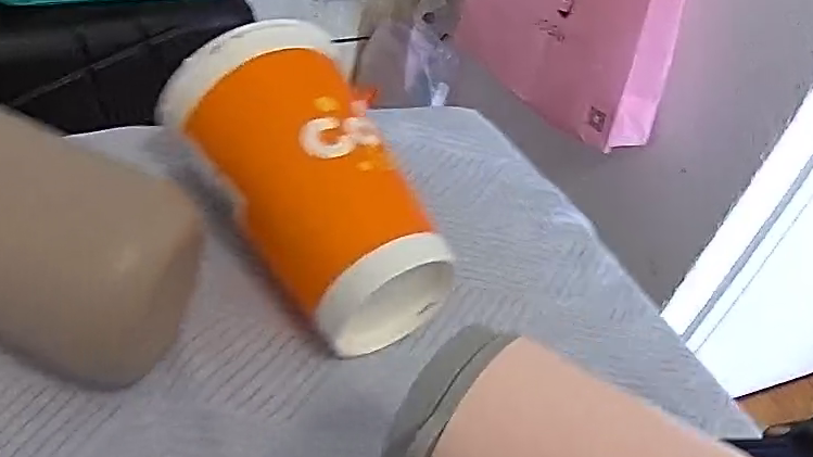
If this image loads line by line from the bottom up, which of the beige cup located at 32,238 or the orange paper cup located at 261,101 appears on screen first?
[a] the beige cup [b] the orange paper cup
a
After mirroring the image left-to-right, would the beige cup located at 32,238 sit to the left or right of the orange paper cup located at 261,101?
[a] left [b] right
b
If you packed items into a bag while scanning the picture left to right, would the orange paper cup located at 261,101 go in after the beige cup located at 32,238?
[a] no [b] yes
b
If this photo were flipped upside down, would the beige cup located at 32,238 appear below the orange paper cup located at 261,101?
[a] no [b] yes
a
